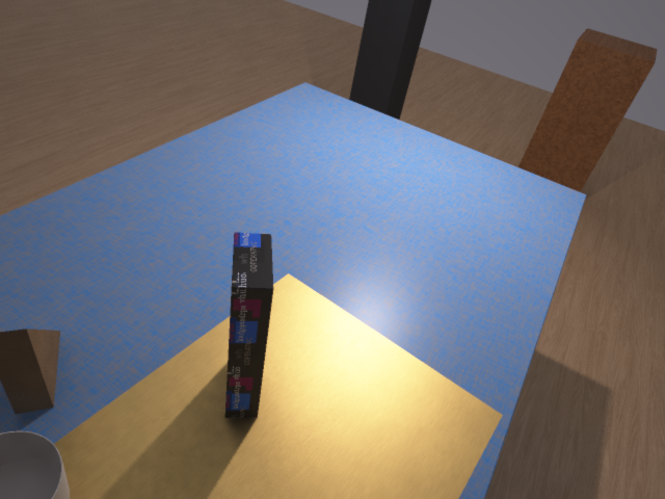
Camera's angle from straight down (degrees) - 51 deg
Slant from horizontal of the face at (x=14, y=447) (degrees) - 87 deg
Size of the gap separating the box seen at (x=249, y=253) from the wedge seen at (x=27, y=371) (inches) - 9 inches
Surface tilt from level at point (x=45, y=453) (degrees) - 87 deg
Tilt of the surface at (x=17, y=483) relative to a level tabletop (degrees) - 0 deg
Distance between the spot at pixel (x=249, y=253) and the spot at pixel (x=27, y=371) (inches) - 12 inches
